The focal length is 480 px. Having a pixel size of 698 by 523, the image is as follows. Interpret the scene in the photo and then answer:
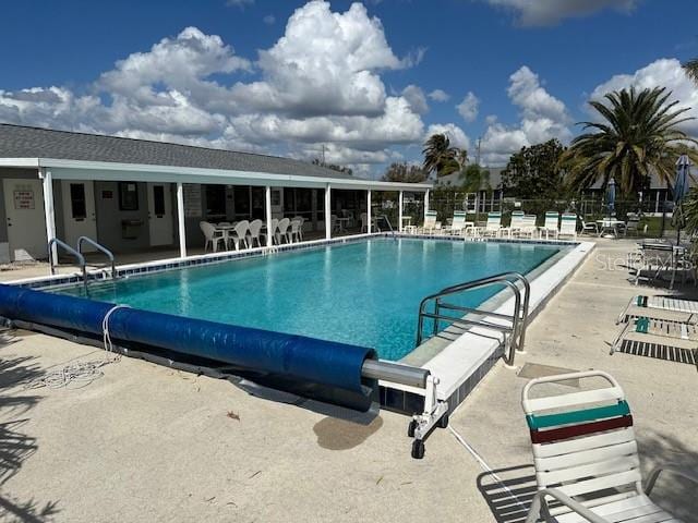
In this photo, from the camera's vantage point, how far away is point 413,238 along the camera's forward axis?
20125mm

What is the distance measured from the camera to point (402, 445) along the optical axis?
3.26 meters

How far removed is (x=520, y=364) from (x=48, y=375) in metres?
4.59

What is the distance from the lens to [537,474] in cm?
213

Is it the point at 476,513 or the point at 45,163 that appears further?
the point at 45,163

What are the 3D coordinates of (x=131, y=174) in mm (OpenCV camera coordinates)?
(-5037, -2007, 11039)

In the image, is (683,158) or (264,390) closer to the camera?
(264,390)

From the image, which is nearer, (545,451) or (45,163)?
(545,451)

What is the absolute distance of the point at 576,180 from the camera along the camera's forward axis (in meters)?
24.8

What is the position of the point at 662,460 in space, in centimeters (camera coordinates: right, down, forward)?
(200, 127, 304)

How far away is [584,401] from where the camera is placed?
227cm

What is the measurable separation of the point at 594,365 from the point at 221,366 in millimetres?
3663

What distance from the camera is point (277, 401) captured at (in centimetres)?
395

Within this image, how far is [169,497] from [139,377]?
2.04 meters

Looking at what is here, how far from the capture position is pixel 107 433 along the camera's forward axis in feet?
11.3

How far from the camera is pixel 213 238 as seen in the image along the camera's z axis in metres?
14.2

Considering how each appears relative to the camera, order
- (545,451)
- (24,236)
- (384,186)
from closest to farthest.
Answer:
(545,451), (24,236), (384,186)

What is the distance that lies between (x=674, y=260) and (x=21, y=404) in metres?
10.6

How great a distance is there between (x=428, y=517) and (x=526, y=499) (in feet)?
1.90

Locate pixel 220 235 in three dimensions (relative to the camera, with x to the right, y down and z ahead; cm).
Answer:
(-415, -83, 1545)

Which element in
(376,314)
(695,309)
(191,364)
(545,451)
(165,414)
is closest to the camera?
(545,451)

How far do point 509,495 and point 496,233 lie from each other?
1816 cm

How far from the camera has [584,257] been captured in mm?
12523
